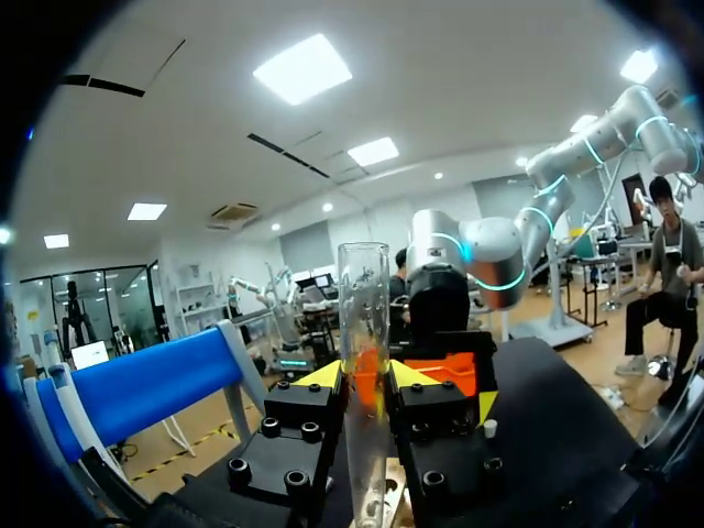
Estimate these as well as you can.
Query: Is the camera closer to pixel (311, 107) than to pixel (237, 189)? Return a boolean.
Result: true
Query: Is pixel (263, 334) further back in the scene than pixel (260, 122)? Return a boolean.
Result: true
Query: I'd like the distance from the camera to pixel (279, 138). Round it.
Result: about 208 cm
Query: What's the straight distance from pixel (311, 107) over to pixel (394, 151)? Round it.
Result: about 152 cm
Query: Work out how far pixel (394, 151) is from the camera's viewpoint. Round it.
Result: about 293 cm
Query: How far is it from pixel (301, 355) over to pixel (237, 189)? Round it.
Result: about 251 cm
